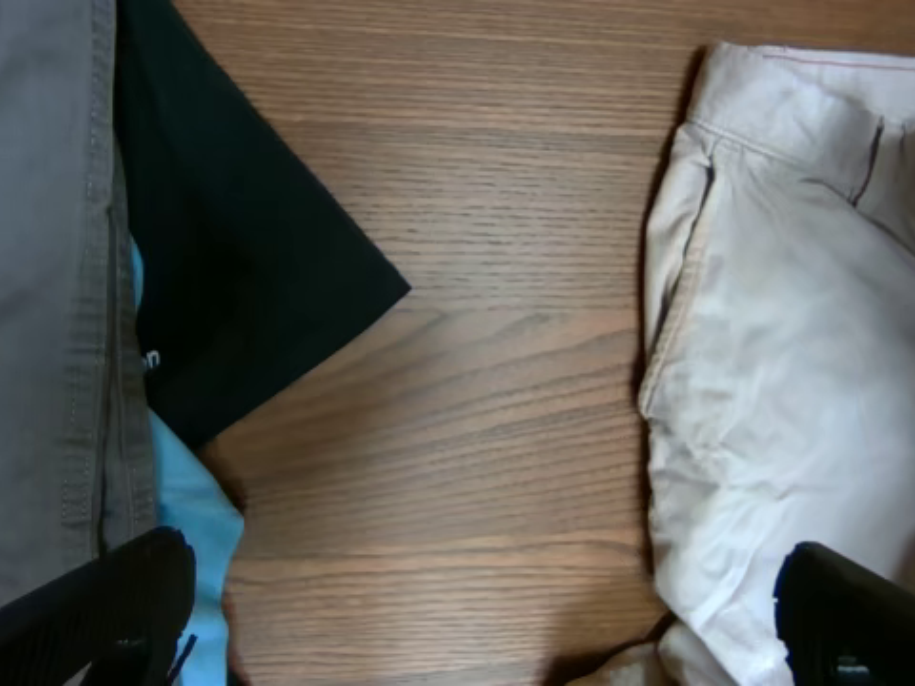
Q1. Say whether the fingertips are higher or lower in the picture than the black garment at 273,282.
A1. The fingertips are lower in the picture.

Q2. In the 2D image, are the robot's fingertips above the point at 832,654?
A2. Yes.

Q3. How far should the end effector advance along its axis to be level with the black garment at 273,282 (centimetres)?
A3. The black garment at 273,282: 20 cm.

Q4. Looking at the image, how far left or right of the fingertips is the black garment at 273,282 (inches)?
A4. Maybe 4 in to the left.

